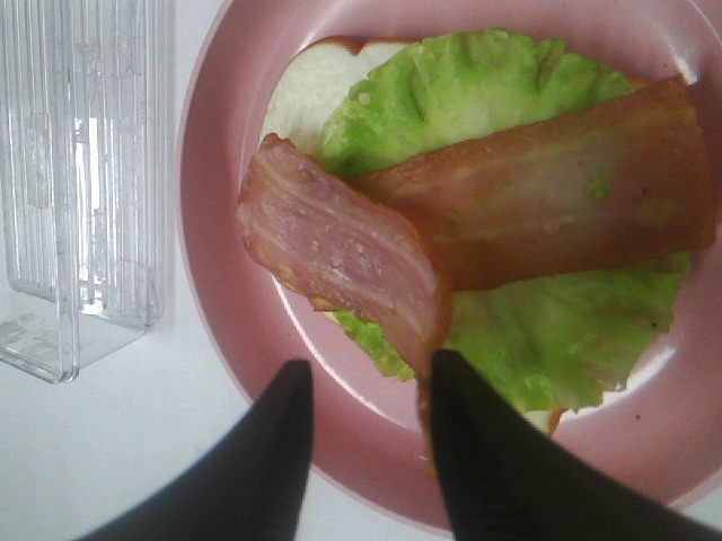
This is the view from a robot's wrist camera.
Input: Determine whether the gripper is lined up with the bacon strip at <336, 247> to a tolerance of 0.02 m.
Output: yes
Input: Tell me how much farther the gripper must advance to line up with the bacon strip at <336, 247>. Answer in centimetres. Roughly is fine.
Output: 7
